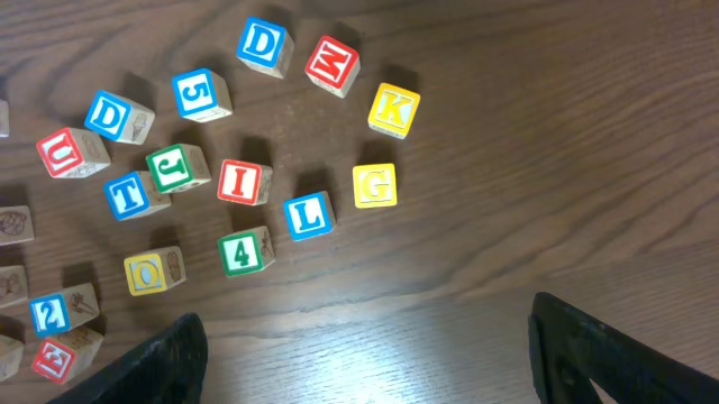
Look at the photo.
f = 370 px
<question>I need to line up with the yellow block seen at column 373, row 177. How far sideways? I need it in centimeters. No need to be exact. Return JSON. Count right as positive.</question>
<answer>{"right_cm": 1}</answer>
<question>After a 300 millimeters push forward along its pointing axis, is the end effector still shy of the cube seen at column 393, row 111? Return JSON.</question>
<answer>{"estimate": false}</answer>
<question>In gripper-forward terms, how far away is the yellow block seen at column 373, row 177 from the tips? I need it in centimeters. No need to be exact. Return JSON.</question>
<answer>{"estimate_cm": 17}</answer>
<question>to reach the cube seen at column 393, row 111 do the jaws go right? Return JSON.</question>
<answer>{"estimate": true}</answer>
